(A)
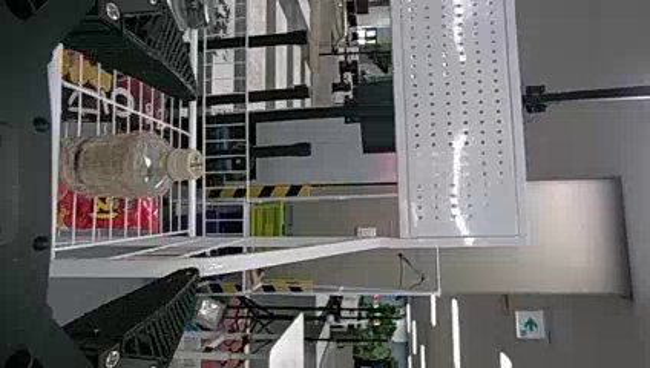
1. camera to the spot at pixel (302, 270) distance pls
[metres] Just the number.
2.14
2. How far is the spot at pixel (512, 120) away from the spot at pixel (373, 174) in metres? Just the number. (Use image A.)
1.66
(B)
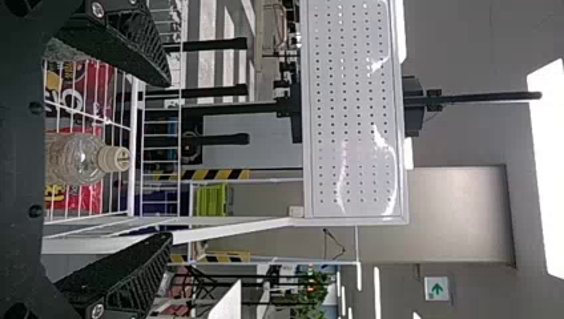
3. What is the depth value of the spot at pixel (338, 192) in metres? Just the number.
0.54
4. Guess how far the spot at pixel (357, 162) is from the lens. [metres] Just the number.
0.54
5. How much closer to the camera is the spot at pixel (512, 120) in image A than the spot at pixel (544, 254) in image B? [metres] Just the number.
1.22
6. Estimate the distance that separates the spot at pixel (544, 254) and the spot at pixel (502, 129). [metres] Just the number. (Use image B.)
0.90
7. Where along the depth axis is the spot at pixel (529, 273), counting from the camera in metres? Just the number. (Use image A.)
1.96
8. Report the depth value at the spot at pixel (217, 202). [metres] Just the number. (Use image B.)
1.89
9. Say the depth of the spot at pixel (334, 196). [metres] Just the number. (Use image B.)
0.54
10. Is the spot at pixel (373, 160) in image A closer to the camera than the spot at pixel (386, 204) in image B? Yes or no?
No.
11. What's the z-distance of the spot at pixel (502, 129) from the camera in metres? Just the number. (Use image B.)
2.15
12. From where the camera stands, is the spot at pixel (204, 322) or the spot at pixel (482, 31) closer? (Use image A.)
spot at pixel (482, 31)
